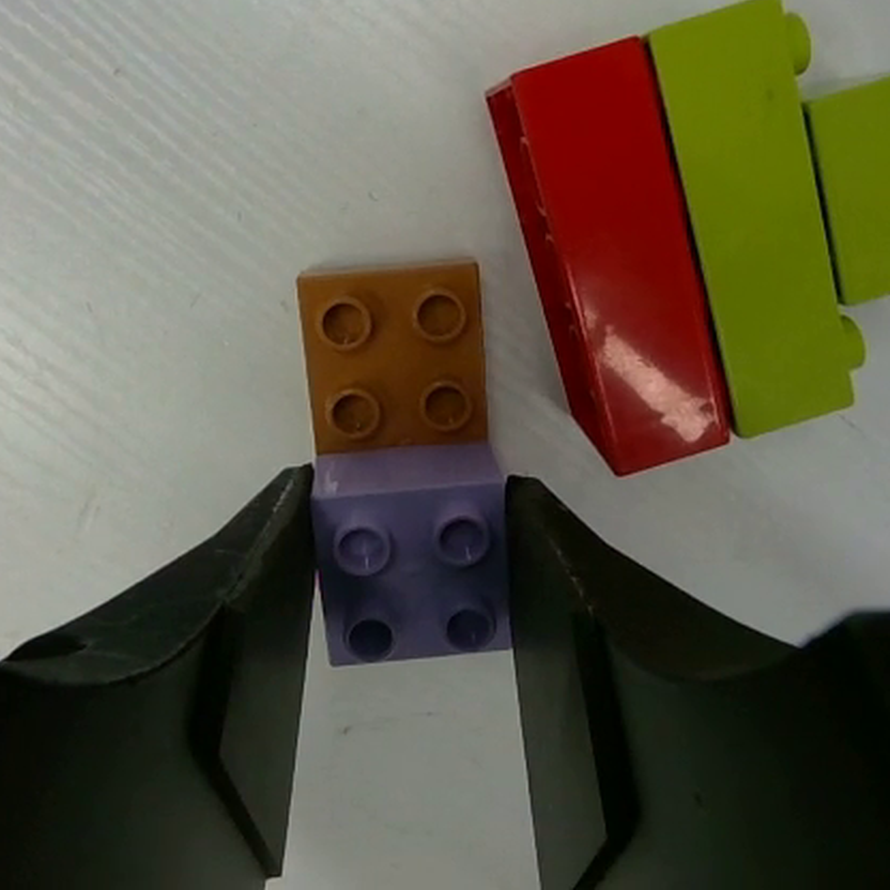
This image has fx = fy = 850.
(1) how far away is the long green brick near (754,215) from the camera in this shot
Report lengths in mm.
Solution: 123 millimetres
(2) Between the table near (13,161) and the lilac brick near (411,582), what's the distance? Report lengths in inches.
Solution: 3.9 inches
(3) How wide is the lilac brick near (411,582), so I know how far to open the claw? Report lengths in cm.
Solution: 3.0 centimetres
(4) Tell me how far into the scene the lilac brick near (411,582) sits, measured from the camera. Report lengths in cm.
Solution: 13.5 centimetres
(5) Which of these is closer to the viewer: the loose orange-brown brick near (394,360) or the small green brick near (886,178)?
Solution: the small green brick
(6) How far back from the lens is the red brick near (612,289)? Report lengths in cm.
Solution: 12.4 centimetres
